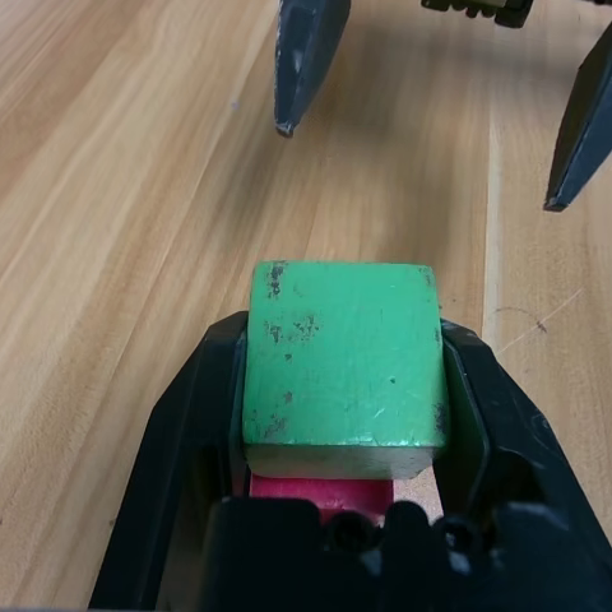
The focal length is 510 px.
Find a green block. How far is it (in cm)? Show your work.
Location: (347, 394)
Edge pixels: (246, 369), (443, 369)
Span in pixels = 443 - 246 = 197 px
Actual span: about 3.8 cm
Depth = focal length * actual span / span in pixels = 510 * 3.8 / 197 = 9.8 cm
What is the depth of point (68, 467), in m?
0.169
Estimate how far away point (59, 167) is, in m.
0.238
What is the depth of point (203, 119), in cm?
26.2
